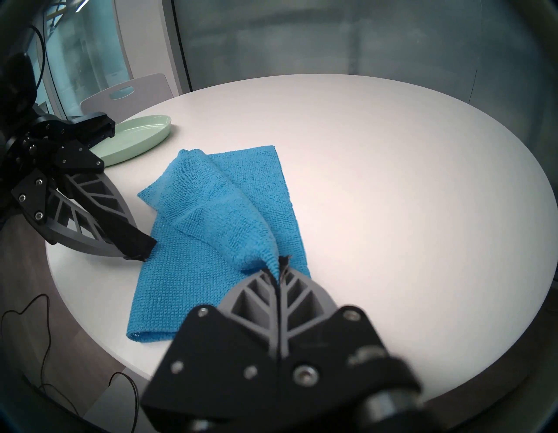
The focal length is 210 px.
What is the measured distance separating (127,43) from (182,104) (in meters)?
1.187

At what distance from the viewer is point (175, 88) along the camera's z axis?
115.8cm

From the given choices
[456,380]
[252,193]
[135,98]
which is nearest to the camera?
[456,380]

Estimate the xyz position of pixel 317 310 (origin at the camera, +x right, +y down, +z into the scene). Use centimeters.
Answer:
(1.7, 4.0, 8.4)

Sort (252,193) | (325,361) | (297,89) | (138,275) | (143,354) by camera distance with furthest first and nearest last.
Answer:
(297,89) > (252,193) > (138,275) > (143,354) > (325,361)

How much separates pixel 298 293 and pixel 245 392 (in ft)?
0.191

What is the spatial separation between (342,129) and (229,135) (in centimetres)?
18.0

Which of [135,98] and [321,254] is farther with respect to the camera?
[135,98]

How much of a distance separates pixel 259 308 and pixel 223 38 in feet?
4.043

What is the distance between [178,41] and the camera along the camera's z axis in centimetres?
100.8

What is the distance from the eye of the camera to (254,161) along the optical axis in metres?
0.264

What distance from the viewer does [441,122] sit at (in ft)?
1.115

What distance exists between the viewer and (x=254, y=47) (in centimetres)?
88.2

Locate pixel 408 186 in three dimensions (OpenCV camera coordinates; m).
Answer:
(0.136, -0.026, 0.207)

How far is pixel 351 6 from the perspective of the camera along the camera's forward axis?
1.993 ft

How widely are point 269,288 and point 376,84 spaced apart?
27.28 inches

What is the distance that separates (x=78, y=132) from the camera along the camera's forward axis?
5.41 inches

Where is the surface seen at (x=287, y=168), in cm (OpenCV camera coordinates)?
(1.4, -5.0, 24.8)

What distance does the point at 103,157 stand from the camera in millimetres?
279

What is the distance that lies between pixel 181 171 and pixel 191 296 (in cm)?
14.9

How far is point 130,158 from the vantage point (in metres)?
0.302

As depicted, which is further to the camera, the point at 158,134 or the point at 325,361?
the point at 158,134
